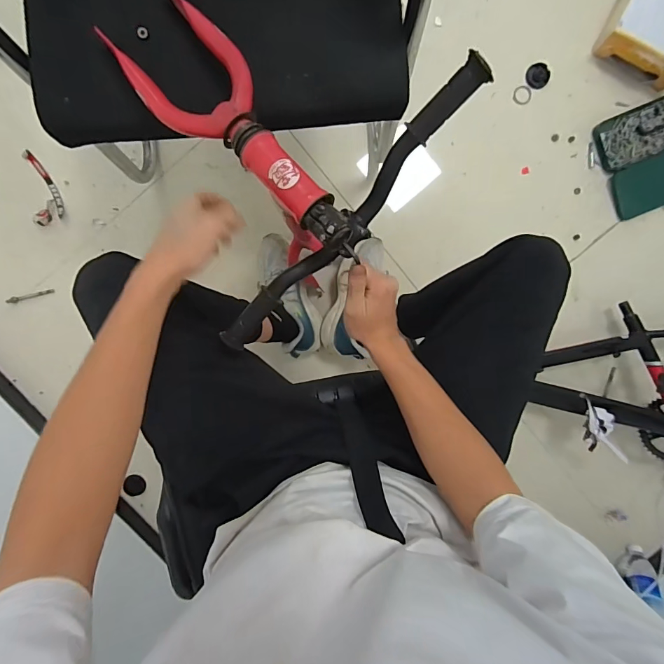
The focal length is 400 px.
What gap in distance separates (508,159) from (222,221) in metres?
0.848

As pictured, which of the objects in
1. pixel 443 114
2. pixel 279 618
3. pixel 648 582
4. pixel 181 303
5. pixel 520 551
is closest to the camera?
pixel 279 618

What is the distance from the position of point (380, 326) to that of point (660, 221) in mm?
966

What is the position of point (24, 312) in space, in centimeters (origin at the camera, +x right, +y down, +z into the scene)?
(-74.5, -4.7, 96.9)

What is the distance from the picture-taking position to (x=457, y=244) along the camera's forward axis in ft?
3.241

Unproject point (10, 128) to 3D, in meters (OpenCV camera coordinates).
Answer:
(-0.719, -0.456, 0.897)

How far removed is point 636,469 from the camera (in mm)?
1075

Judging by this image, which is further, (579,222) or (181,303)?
(579,222)

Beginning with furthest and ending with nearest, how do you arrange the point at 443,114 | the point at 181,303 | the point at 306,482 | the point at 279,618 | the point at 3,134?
1. the point at 3,134
2. the point at 181,303
3. the point at 306,482
4. the point at 443,114
5. the point at 279,618

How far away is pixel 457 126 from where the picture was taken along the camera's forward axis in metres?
0.947

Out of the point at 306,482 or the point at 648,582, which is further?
the point at 648,582

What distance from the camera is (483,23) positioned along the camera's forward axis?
3.044ft

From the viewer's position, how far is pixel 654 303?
1091mm

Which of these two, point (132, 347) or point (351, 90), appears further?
point (351, 90)

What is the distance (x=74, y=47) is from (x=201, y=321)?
36.3 centimetres

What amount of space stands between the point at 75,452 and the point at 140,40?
0.491 metres

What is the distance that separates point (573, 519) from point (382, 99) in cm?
116.7

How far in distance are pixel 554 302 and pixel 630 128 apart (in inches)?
29.47

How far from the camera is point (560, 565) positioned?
0.992 ft

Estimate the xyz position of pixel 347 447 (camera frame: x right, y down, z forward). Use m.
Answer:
(0.019, 0.141, 0.488)

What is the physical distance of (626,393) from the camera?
3.445ft

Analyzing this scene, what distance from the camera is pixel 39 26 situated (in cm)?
48.5

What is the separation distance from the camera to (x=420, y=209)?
0.952 m
